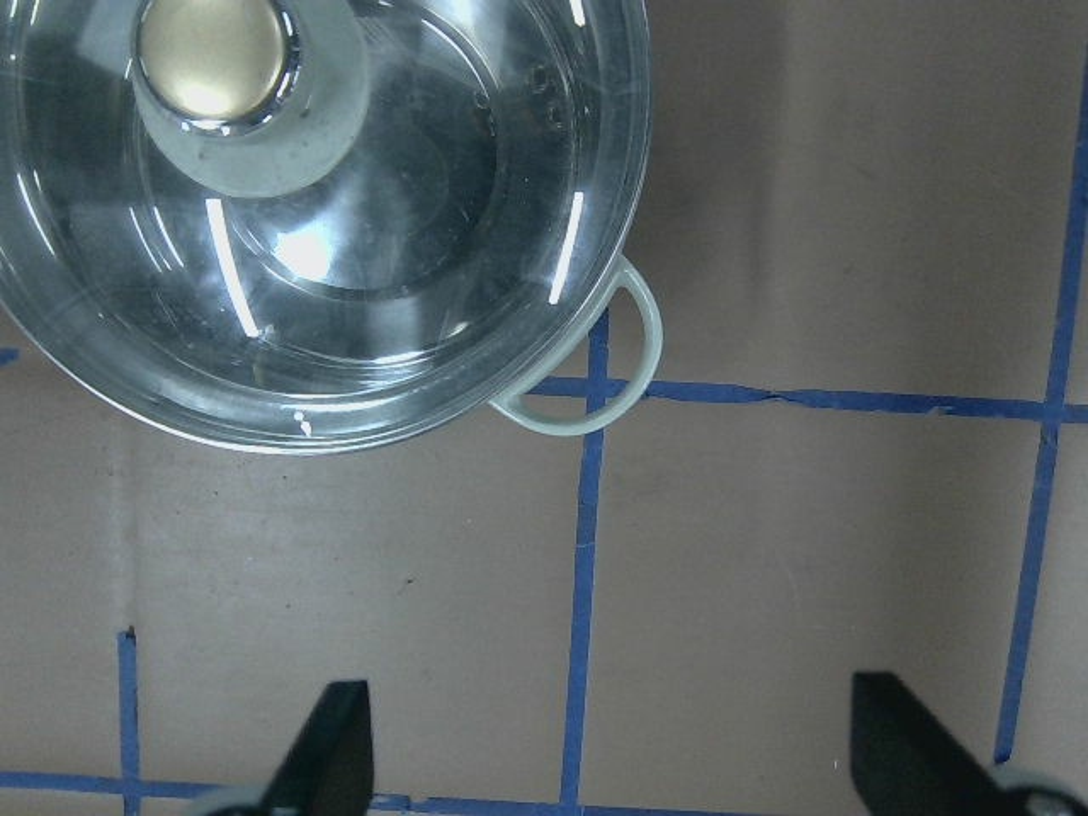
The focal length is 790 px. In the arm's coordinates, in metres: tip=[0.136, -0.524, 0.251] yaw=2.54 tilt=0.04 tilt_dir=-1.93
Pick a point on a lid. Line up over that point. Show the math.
Lid: pixel (300, 225)
Going straight down, the gripper lands at: (577, 484)
Gap right in the picture ≈ -0.126 m
Gap up in the picture ≈ 0.131 m
Picture right, in the arm's axes = (cos(yaw), sin(yaw)) = (cos(2.54), sin(2.54)) = (-0.824, 0.566)
Picture up, in the arm's axes = (-sin(yaw), cos(yaw)) = (-0.566, -0.824)
Move = gap right × picture right + gap up × picture up = -0.126 × (-0.824, 0.566) + 0.131 × (-0.566, -0.824) = (0.030, -0.179) m
Goal = tip + move = (0.136, -0.524) + (0.030, -0.179) = (0.166, -0.703) m
Length of the move = √(0.030² + (-0.179)²) = 0.181 m
Lined up before moving (within 0.02 m)? 0.181 ≥ 0.02, so no
